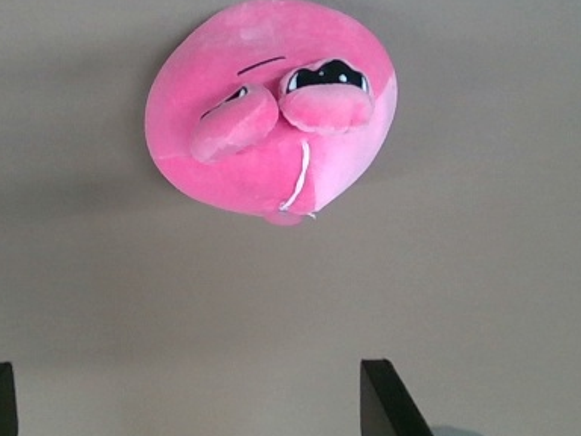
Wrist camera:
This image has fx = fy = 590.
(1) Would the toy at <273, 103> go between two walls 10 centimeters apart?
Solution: No.
